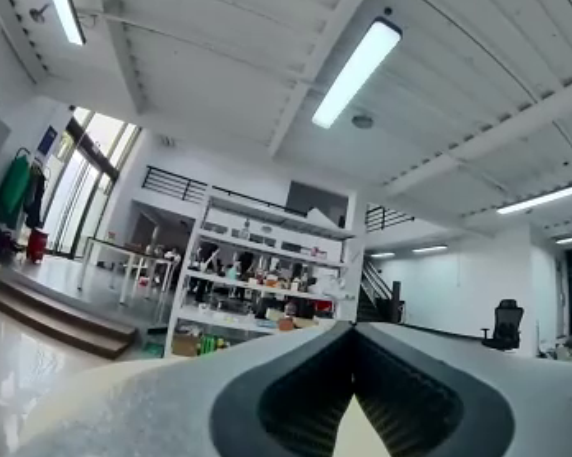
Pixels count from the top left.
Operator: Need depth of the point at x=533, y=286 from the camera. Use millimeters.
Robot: About 3017 mm.
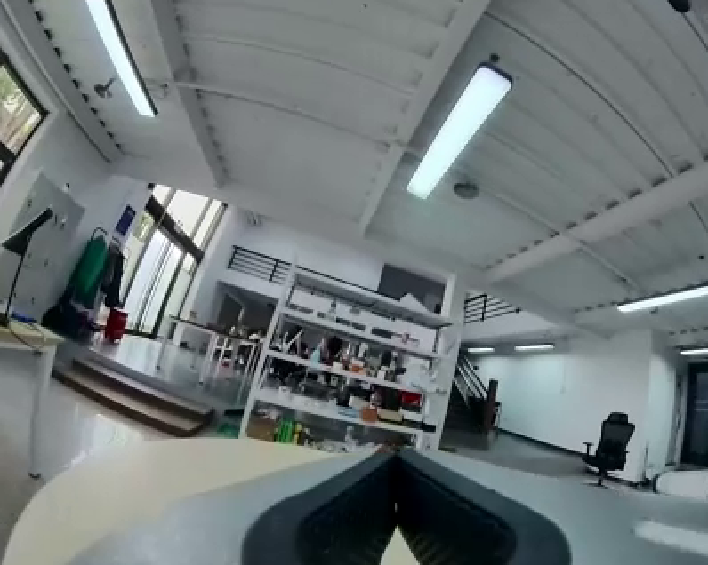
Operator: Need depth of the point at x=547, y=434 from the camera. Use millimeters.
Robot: About 3908 mm.
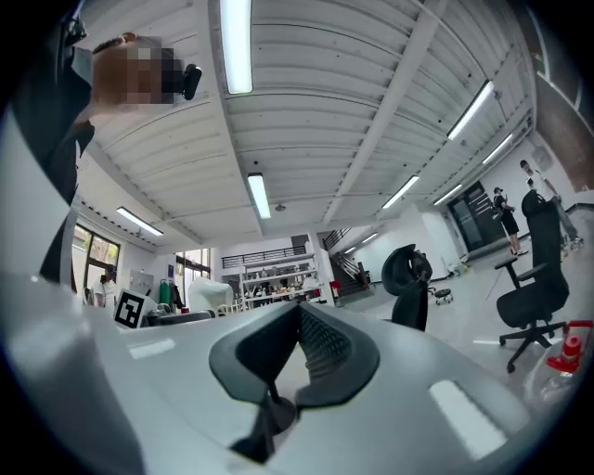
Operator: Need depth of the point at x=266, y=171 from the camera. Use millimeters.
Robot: About 2044 mm.
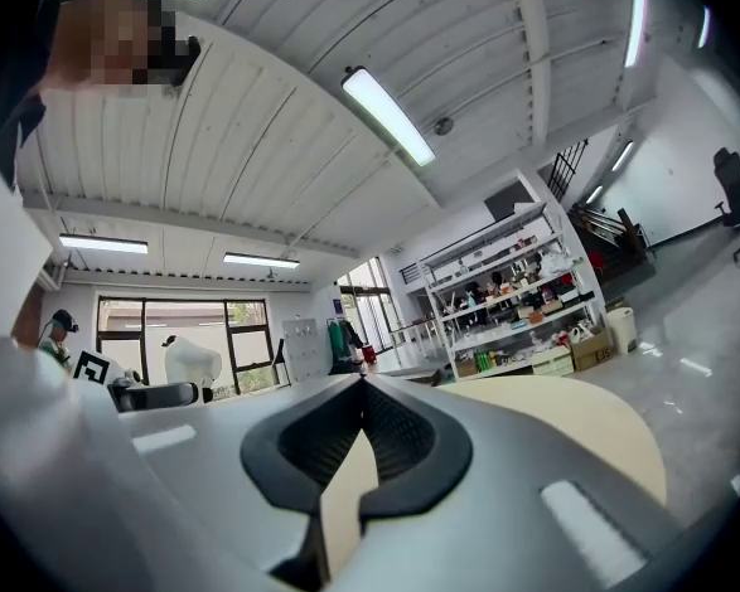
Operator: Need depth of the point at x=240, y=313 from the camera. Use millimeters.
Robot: About 3605 mm.
